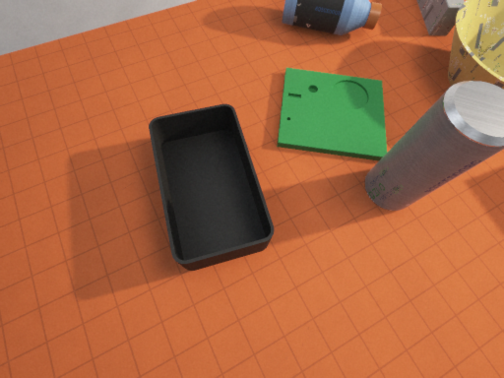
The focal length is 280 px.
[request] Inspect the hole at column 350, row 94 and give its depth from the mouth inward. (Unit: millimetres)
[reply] 3 mm.
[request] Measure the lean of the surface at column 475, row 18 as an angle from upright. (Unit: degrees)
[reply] 29 degrees.
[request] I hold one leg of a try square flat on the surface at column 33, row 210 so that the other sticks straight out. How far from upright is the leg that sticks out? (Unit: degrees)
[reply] 0 degrees.
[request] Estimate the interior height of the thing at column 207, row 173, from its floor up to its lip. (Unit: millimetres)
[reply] 41 mm.
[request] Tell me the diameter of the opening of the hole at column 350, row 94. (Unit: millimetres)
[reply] 46 mm.
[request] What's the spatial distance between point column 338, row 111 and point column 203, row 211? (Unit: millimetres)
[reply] 195 mm.
